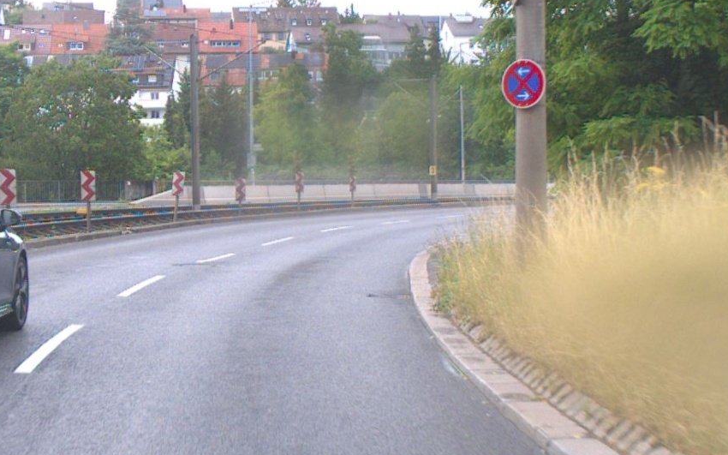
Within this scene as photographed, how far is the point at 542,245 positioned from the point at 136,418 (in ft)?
15.7

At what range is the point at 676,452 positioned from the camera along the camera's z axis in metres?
6.85

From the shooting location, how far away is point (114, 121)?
6949 cm

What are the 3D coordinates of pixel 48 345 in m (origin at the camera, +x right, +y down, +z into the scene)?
(-2.53, 0.91, 10.98)

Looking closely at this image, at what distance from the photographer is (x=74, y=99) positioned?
68.9m

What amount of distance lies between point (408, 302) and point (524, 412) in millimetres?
7655

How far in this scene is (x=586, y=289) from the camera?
909cm

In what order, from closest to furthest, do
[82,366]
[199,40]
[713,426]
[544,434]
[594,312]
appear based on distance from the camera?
[713,426] → [544,434] → [594,312] → [82,366] → [199,40]

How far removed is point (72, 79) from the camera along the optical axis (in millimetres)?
65479

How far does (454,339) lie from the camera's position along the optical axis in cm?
1178

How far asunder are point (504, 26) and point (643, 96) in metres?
2.84

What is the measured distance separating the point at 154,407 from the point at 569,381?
258 centimetres

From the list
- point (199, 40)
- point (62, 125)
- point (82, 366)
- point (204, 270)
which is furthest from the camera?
point (62, 125)

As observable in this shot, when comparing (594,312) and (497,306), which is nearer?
(594,312)

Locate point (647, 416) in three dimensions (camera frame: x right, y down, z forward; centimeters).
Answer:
(145, 93, 738)

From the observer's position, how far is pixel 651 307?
783 cm

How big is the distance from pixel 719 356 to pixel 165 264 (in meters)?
14.4

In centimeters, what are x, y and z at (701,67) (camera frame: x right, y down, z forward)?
(616, -282, 2602)

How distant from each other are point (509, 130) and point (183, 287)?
426 inches

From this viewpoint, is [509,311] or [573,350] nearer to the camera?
[573,350]

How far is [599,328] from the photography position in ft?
27.1

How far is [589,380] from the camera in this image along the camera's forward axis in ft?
27.4
